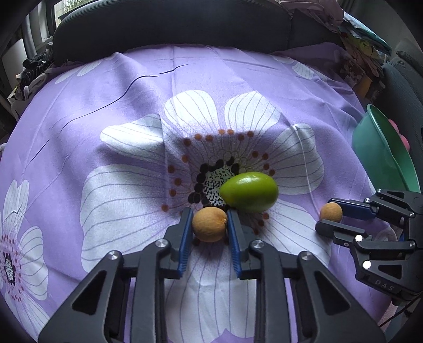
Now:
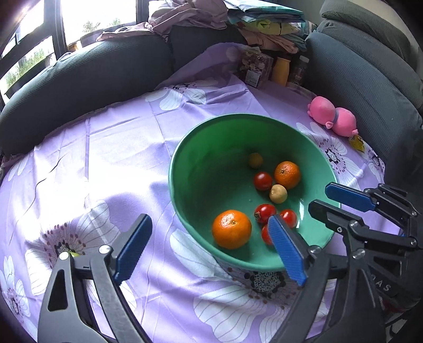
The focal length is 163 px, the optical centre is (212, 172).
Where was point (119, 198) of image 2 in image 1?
[323, 130]
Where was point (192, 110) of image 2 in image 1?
[326, 87]
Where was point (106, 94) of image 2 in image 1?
[227, 34]
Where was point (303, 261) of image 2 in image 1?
on the gripper
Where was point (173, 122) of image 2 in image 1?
[314, 89]
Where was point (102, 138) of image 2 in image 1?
[245, 69]
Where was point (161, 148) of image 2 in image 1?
[322, 106]
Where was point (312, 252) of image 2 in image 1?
on the gripper
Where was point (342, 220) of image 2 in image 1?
on the gripper
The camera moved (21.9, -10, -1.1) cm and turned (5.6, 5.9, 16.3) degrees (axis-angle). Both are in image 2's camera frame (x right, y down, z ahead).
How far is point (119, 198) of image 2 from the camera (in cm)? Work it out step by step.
In image 1: (323, 130)
Lens distortion: too large to triangulate
Estimated depth ≈ 18.5 cm
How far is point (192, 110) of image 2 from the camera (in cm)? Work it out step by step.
In image 1: (326, 87)
Lens distortion: too large to triangulate
Estimated depth ≈ 32.7 cm
